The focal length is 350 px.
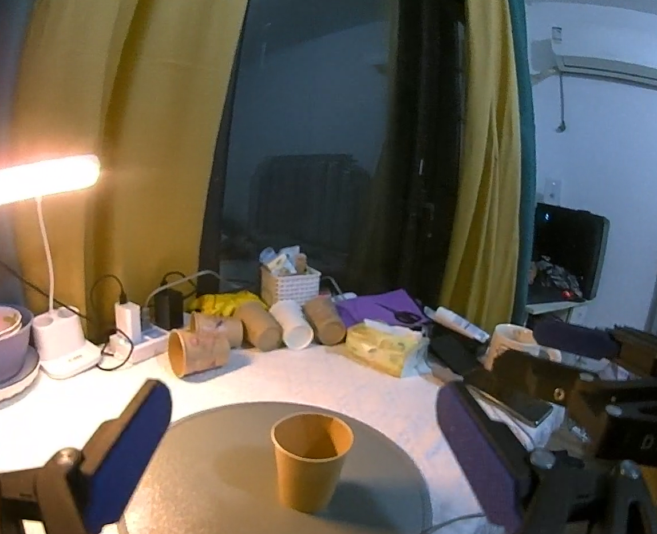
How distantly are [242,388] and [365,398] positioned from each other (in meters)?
0.180

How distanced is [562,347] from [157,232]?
588 millimetres

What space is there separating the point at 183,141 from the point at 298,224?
1.516 ft

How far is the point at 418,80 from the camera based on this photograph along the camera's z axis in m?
1.172

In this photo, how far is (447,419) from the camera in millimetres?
101

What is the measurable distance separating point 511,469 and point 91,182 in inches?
18.18

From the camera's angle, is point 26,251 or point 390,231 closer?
point 26,251

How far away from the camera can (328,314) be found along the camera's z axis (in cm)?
65.9

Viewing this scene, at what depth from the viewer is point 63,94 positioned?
0.345 metres

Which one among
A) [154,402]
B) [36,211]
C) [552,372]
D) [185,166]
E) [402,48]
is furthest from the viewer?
[402,48]

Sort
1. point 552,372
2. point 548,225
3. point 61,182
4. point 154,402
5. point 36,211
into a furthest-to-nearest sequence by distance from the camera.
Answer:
1. point 548,225
2. point 36,211
3. point 61,182
4. point 552,372
5. point 154,402

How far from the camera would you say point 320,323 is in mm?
645

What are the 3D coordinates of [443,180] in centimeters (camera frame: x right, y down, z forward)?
(42.7, -32.1, 122.3)

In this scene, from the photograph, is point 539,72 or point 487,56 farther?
point 539,72

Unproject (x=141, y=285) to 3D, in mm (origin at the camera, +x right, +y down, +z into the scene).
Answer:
(-326, 28, 553)

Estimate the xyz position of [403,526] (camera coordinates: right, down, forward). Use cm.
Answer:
(7.6, 23.8, 25.6)

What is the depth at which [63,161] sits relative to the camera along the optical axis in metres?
0.299

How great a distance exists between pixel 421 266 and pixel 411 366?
772mm

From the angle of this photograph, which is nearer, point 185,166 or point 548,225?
point 185,166

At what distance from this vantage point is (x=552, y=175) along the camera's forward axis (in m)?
1.811

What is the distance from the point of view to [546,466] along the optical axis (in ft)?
0.214

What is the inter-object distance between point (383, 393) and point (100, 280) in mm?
494

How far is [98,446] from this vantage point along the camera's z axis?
0.068 meters
